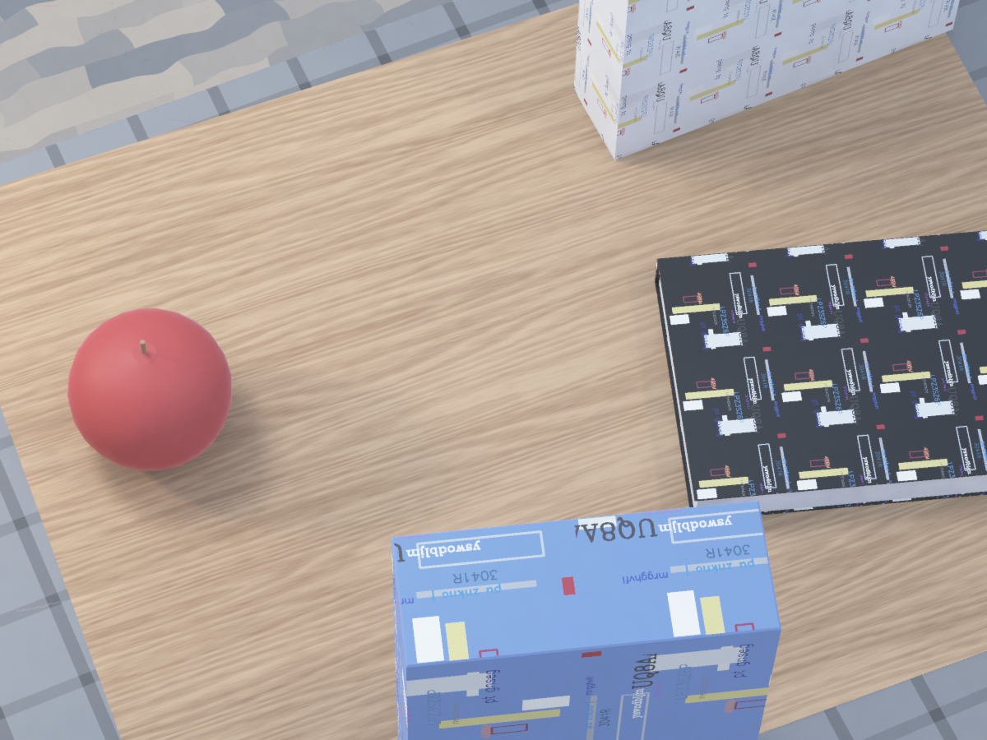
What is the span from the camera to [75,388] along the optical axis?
1621mm

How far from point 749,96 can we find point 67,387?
1.337 feet

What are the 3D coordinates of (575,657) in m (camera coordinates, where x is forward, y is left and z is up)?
(1.371, -0.034, -0.121)

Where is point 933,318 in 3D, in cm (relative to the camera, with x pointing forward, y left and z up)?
(168.5, -22.8, 2.7)

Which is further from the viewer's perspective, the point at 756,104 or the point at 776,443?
the point at 756,104

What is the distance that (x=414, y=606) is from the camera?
4.504ft

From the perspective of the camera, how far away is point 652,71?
169.8cm

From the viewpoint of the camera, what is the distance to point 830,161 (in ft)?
5.775

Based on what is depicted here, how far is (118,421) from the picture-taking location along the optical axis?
160.6cm

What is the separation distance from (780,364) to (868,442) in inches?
2.45

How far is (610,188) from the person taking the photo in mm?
1750

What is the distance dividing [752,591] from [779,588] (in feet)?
0.850

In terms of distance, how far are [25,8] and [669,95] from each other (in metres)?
1.065

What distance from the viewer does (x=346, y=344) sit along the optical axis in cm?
170.1

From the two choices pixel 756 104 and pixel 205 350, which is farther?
pixel 756 104

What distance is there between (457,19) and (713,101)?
15.6 centimetres

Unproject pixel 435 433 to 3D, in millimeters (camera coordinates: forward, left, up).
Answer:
(1675, 30, -33)

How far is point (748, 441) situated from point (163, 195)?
0.347 meters

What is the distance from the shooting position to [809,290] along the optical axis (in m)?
1.693

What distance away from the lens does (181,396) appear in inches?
63.25
